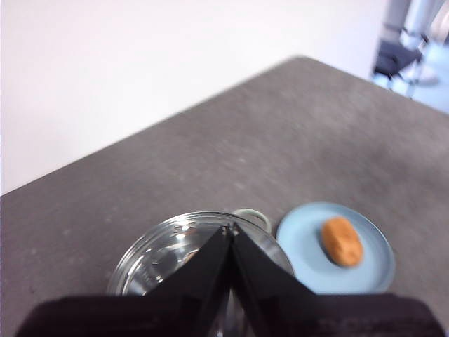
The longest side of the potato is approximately 0.088 m.
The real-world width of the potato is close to 0.059 m.
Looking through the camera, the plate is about 0.612 m away.
